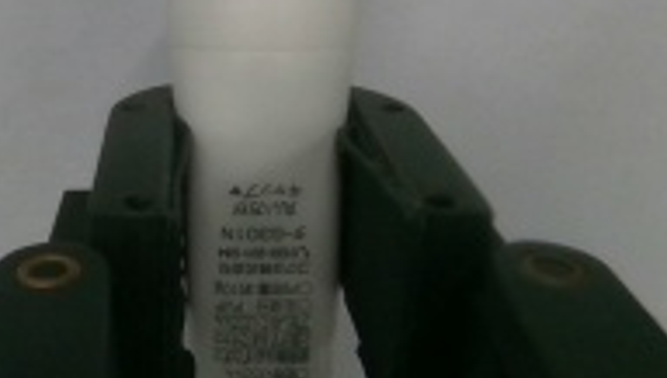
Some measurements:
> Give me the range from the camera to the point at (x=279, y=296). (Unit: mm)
About 87 millimetres
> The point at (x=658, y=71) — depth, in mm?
About 140 millimetres
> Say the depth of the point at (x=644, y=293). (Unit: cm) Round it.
About 14 centimetres
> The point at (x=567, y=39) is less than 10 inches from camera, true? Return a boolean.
True
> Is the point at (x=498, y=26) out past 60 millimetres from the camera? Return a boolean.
True
